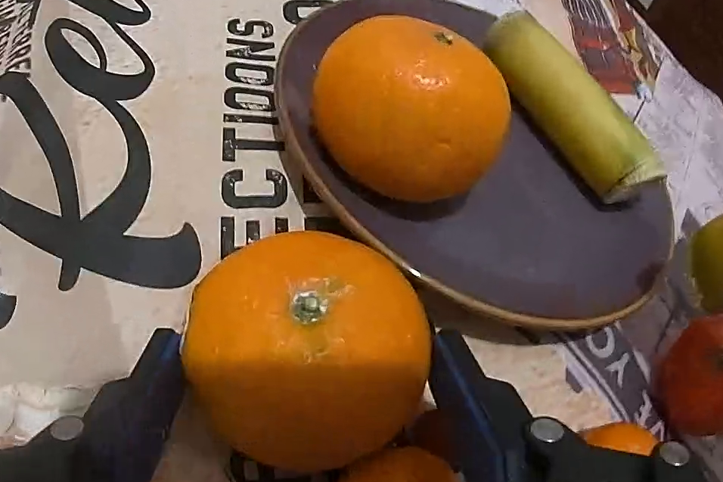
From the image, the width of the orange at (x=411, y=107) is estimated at 2.5 in.
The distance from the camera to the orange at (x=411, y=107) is 5.3 in.
